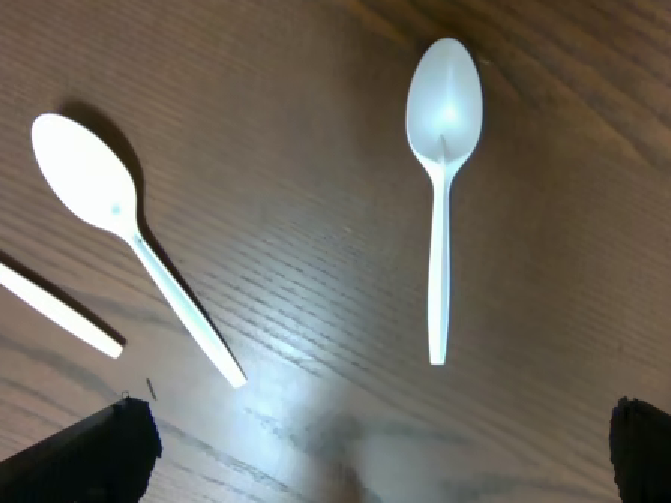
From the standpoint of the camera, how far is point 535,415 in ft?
0.892

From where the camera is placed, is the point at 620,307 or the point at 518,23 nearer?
the point at 518,23

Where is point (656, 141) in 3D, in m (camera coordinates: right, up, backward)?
(0.168, 0.057, -0.240)

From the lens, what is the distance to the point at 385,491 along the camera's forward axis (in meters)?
0.287

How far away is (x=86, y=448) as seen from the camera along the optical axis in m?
0.081

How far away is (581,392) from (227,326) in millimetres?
204

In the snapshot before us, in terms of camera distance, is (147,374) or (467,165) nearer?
(467,165)

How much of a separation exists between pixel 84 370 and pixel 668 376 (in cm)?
33.3

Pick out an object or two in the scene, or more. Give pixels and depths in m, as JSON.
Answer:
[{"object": "loose white plastic spoon", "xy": [440, 194], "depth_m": 0.250}]

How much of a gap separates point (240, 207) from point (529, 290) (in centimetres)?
16.2

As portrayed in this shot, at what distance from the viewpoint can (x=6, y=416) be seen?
0.970ft

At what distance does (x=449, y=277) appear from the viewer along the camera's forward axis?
0.261 m

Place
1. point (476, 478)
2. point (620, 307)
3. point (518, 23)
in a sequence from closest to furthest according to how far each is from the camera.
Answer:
point (518, 23)
point (620, 307)
point (476, 478)

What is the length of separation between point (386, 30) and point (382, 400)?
0.649 feet

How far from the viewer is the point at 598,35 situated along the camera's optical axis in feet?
0.765

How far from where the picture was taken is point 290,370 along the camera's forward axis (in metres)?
0.277

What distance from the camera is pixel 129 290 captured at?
27.6cm

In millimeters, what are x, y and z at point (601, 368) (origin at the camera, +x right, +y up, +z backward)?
(151, -67, -264)
